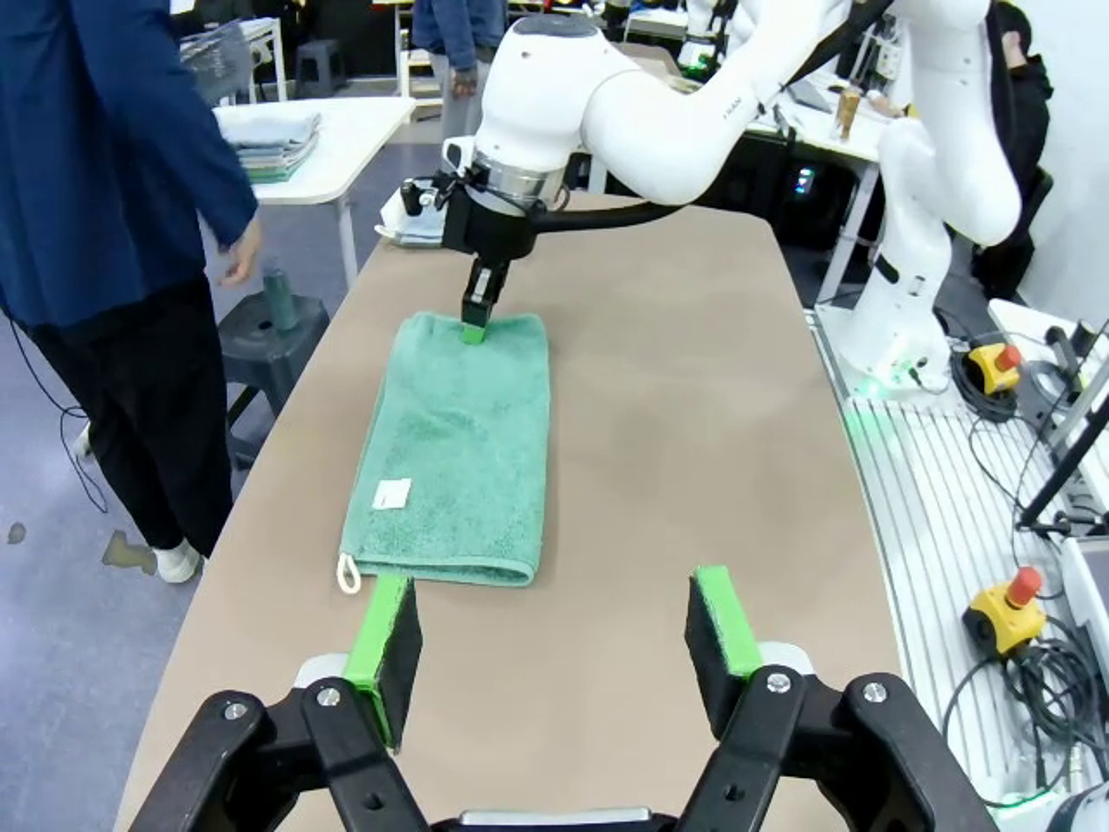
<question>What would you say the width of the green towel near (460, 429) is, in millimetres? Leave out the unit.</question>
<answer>168</answer>
